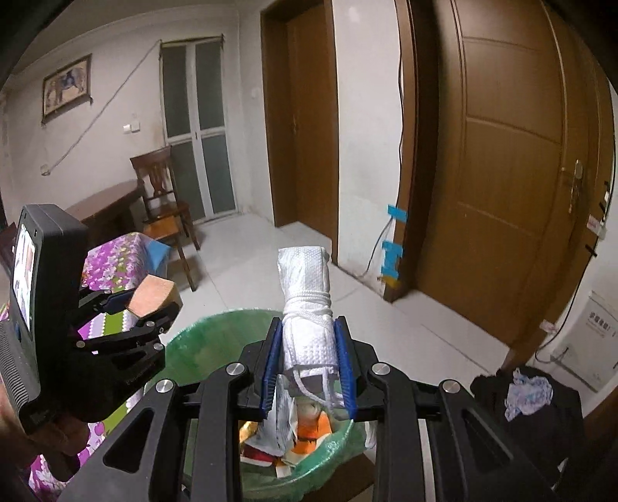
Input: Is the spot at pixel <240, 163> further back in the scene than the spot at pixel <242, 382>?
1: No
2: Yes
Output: 2
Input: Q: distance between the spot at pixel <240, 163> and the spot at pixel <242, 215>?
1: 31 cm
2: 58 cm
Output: 2
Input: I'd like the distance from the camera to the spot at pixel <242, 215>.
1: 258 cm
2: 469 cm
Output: 1
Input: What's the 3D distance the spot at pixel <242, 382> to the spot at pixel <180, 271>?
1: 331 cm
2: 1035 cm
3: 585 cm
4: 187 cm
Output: 4
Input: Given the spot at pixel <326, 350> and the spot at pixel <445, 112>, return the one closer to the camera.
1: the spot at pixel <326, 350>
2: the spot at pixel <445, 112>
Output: 1
